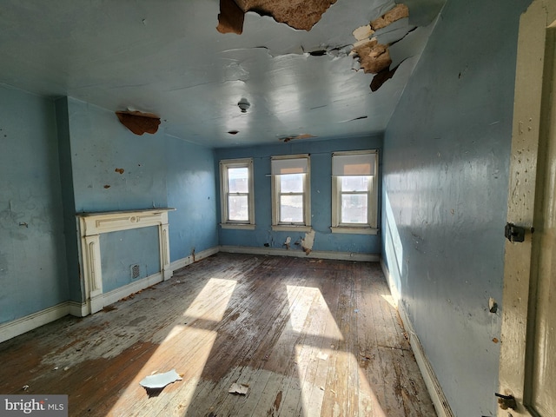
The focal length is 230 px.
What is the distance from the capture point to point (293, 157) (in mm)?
4828

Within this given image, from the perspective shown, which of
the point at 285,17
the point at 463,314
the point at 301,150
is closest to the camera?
the point at 463,314

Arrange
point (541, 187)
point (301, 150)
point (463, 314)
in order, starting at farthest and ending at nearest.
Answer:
point (301, 150) > point (463, 314) > point (541, 187)

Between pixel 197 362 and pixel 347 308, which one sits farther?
pixel 347 308

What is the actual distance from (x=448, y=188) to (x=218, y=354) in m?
2.11

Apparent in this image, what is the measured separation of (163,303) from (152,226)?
3.94 feet

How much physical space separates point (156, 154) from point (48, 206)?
1.50m

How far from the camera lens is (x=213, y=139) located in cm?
445

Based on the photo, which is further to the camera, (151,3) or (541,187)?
(151,3)

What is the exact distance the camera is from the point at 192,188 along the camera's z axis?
184 inches

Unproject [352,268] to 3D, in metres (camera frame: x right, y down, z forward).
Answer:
(1.35, 1.08, 4.18)

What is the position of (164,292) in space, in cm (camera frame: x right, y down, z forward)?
(-160, 118, 325)

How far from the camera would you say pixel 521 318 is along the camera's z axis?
58 centimetres

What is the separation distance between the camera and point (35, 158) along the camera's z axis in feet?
7.86

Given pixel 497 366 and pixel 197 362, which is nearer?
pixel 497 366

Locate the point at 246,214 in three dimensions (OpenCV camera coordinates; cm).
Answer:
(-74, 13, 536)

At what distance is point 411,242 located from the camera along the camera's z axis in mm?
2053

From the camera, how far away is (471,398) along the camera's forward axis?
3.40 feet

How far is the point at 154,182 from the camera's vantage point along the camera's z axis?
3.57 meters

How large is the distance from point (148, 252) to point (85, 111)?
1959mm

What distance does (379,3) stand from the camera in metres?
1.29

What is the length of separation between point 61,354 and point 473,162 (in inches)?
128

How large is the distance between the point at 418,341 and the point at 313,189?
3287 millimetres
